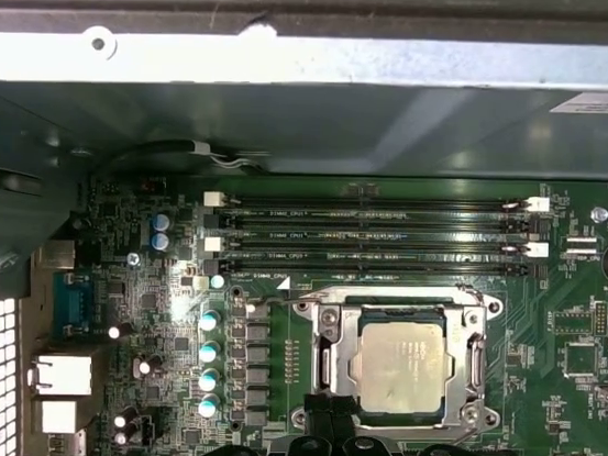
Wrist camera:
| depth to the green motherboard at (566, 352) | 21.3 centimetres |
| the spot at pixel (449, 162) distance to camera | 17.4 centimetres |
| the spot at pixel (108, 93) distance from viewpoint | 10.9 centimetres |
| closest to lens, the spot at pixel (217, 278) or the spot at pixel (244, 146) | the spot at pixel (244, 146) |
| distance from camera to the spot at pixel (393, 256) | 21.0 centimetres |
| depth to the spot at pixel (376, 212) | 21.1 centimetres |
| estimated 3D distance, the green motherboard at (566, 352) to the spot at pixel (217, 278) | 17.6 centimetres |
